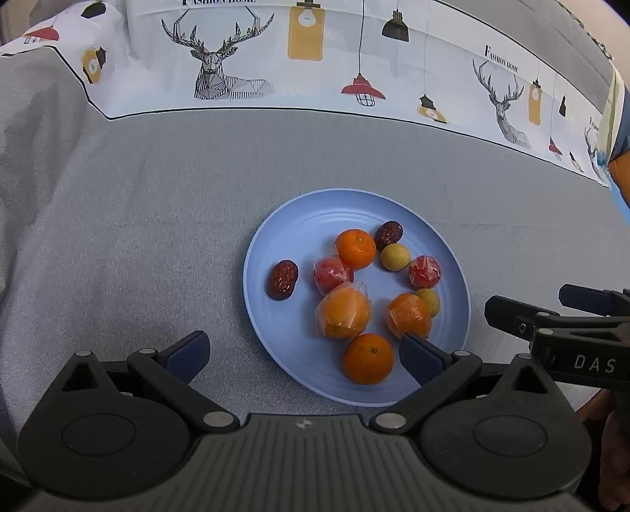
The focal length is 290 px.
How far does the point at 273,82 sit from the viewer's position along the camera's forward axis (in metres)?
0.404

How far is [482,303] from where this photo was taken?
0.269 m

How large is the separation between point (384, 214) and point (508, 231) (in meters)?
0.211

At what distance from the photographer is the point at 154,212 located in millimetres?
258

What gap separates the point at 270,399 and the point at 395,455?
16.4cm

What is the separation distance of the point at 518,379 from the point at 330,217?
229mm

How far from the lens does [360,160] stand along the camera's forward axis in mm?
348

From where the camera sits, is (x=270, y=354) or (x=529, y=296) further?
(x=529, y=296)

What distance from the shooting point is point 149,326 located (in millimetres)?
203

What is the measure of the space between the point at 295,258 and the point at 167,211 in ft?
0.444

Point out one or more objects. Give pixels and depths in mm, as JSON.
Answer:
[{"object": "wrapped red fruit", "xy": [329, 273], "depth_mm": 228}, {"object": "grey cloth", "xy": [157, 220], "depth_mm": 254}, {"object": "yellow fruit", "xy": [430, 301], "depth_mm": 235}, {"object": "wrapped orange", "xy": [343, 312], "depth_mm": 203}, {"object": "blue plate", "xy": [275, 220], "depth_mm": 249}]

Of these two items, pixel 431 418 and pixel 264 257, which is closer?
pixel 431 418

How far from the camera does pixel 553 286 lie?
303mm

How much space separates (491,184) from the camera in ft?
1.271

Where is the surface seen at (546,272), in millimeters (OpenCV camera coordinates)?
(340, 14, 313)

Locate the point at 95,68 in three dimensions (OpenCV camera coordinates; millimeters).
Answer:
(-309, -283, 268)

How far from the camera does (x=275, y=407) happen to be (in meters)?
0.192

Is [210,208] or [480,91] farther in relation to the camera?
[480,91]
